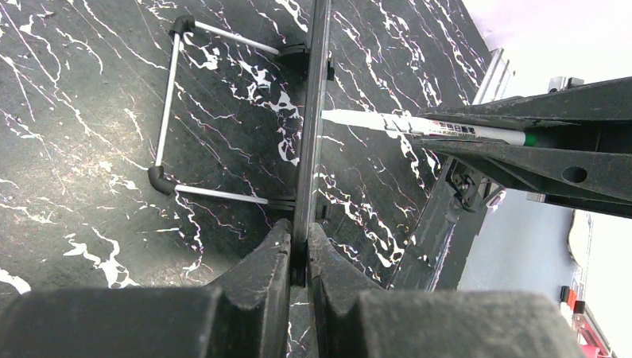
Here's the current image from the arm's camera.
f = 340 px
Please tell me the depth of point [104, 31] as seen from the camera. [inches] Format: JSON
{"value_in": 10.3}

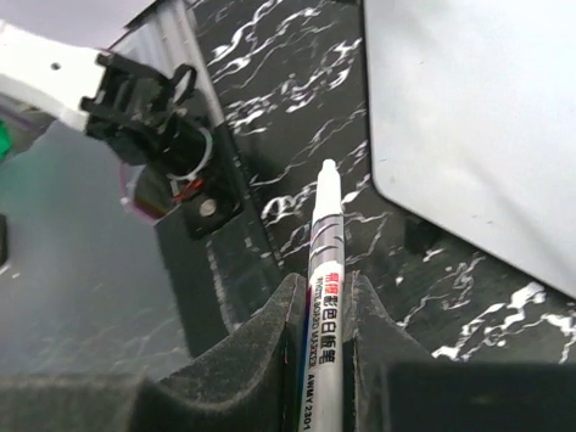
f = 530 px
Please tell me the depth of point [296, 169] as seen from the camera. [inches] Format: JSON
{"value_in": 21.2}

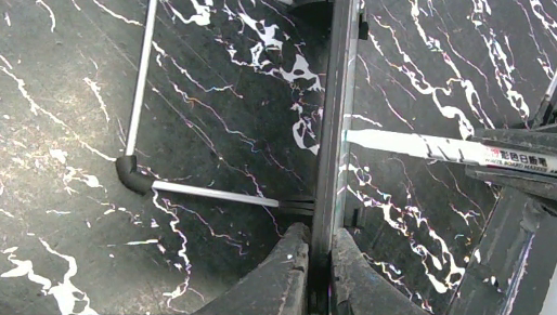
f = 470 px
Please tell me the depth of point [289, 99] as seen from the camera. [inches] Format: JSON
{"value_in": 14.0}

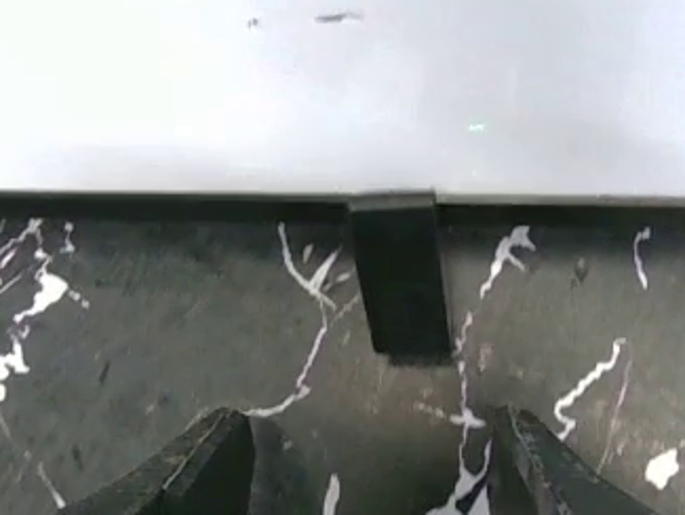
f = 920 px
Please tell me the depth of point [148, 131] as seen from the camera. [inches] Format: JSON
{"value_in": 5.4}

